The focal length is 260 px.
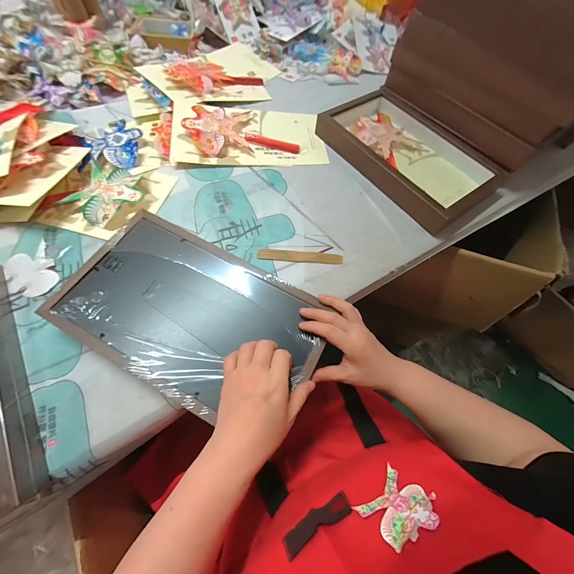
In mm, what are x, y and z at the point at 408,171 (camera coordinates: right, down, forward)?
(259, -247, 553)

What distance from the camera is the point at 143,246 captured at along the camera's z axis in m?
0.388

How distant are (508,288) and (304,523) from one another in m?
0.589

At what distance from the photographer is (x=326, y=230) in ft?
1.562

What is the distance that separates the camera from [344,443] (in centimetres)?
37.0

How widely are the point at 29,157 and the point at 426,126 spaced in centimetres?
77.5

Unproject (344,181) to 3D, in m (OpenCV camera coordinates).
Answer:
(0.118, -0.218, 0.536)

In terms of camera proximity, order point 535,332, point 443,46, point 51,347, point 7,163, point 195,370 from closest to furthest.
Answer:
point 195,370
point 51,347
point 7,163
point 443,46
point 535,332

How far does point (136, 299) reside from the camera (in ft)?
1.170

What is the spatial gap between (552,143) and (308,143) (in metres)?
0.578

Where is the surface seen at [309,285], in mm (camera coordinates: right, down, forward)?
(36, -2, 421)

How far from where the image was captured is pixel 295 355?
338mm

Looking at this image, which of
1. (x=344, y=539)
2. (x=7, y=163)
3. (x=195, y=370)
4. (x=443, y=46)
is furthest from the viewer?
(x=443, y=46)

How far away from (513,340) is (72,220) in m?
1.454

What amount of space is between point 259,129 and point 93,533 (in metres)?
0.763

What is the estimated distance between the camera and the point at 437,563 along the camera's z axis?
0.536 feet

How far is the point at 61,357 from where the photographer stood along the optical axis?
0.361 metres

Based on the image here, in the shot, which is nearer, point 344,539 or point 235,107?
point 344,539

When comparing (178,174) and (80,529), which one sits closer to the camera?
(80,529)

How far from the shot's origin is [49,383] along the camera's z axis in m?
0.346

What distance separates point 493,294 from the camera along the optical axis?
0.569m

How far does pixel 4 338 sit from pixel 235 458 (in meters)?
0.366
